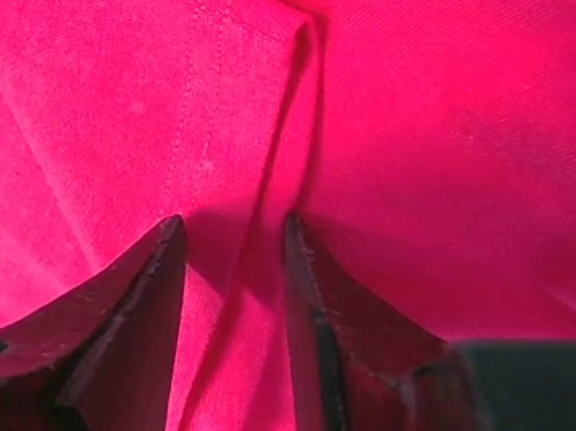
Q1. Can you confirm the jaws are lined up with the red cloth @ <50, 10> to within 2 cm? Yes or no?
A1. No

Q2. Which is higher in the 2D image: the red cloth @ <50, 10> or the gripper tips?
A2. The red cloth @ <50, 10> is higher in the 2D image.

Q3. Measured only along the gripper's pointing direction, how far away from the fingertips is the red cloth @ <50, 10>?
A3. Around 33 mm forward.

